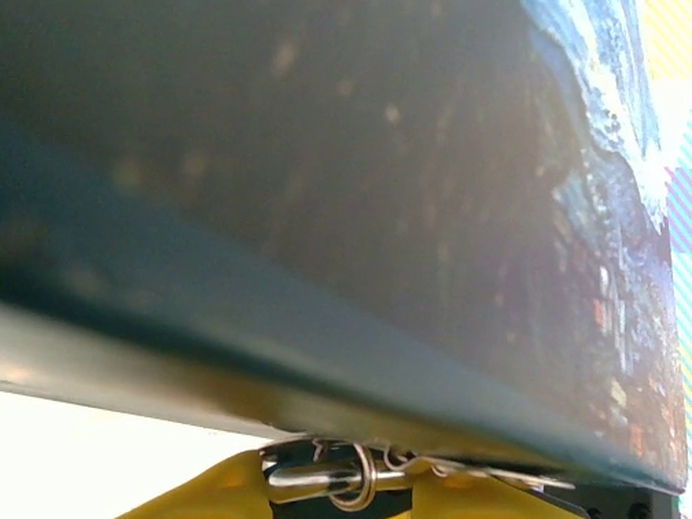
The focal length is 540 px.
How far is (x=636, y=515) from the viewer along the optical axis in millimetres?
148

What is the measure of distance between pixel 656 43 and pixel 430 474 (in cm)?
64.9

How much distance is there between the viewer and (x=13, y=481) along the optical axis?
0.407 feet

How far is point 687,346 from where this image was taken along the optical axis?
553 millimetres

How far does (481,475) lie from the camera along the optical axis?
0.08 meters

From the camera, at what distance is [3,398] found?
0.12 meters

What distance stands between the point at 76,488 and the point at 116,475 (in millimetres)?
12

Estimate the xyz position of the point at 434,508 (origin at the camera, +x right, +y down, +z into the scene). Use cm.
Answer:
(1.2, 3.3, 7.0)

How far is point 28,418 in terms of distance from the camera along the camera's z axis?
12.4cm

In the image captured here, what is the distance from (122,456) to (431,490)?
109 mm

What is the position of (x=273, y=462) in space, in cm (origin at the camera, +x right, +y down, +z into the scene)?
(-1.1, 3.1, 8.1)

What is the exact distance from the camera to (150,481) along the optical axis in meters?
0.16

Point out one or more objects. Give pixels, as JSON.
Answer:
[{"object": "padlock", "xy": [317, 473]}]

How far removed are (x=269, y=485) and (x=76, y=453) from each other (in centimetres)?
8.7

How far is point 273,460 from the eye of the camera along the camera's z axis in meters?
0.08
